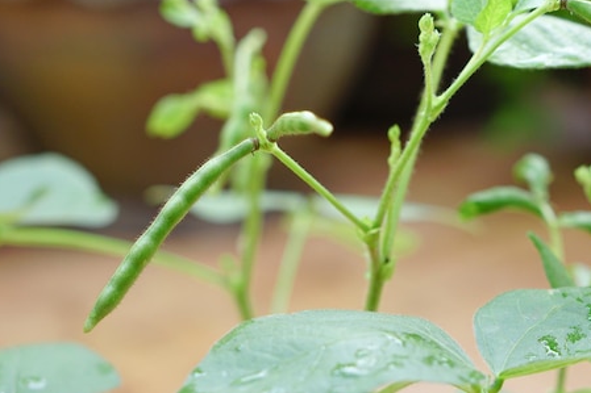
<question>Depth estimate for the green leaf at pixel (554,46), please.</question>
<answer>approximately 42.5 cm</answer>
<question>What's the distance to pixel (492,316) from the camera position?</question>
<answer>approximately 38.7 cm</answer>
<question>What distance is pixel (569,316) from the camera at?</question>
<answer>approximately 38.3 cm</answer>
